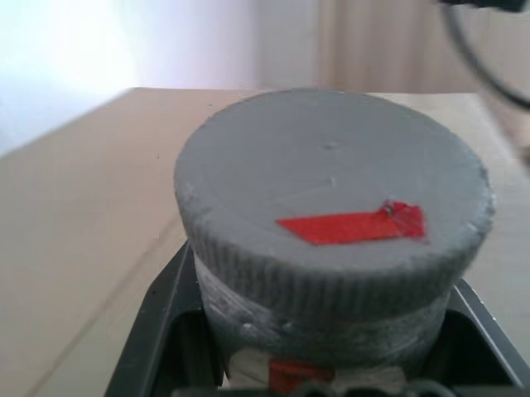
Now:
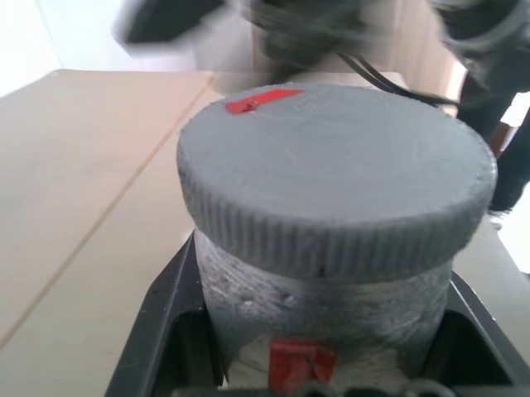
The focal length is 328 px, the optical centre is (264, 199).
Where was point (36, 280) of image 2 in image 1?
[125, 281]
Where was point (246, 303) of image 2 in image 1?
moved
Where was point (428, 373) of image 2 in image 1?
on the gripper
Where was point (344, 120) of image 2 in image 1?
moved
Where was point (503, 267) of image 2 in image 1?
out of view
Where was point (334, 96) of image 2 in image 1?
moved
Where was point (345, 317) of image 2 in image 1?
on the gripper
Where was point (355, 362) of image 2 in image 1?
on the gripper
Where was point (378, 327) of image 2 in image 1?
on the gripper
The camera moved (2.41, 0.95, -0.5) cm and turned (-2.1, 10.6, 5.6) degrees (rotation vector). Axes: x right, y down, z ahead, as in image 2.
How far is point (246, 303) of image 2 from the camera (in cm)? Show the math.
Same point in image 1: it moved, so can't triangulate
Depth ~ 5.5 cm
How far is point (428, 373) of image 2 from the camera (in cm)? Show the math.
Same point in image 1: it moves with the camera, so can't triangulate
Depth ~ 6.6 cm
